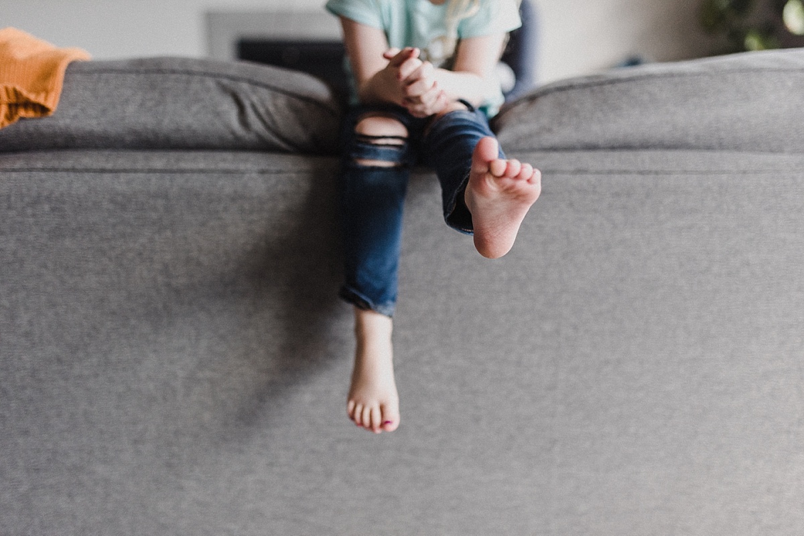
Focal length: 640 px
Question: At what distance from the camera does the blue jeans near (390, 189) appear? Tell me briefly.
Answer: In this image, the depth of the blue jeans near (390, 189) is roughly 0.839 m.

